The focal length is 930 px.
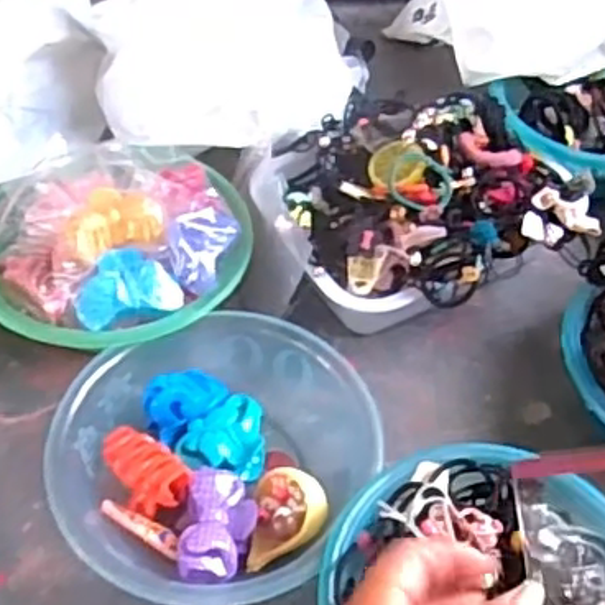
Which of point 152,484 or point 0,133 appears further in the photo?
point 0,133

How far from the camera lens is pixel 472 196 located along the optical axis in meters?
0.808

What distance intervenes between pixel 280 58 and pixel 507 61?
0.821 feet

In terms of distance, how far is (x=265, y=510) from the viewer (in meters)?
0.695

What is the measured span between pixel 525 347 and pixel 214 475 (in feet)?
1.005

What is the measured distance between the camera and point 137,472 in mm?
705

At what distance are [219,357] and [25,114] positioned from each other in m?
0.385

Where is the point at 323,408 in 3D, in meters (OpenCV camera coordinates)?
(0.018, 0.087, 0.775)

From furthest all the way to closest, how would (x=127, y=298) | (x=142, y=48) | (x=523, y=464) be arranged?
(x=142, y=48) > (x=127, y=298) > (x=523, y=464)

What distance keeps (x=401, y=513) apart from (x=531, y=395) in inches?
9.04

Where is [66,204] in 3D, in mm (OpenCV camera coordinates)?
(-205, -86, 816)

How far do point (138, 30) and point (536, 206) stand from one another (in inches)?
17.88

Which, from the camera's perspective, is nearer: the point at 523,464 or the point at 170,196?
the point at 523,464

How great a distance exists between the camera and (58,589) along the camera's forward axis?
0.686 meters

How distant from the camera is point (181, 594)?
2.136ft

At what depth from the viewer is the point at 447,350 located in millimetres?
843

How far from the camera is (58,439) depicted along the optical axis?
0.694 metres

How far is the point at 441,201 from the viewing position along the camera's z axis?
0.795 metres

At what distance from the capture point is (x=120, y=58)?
0.958 m

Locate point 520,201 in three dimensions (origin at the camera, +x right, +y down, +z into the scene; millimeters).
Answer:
(195, -91, 816)

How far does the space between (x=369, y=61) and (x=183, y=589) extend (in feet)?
2.177

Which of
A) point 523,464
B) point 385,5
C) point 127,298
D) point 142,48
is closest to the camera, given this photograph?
point 523,464

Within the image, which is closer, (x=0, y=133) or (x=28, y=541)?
(x=28, y=541)
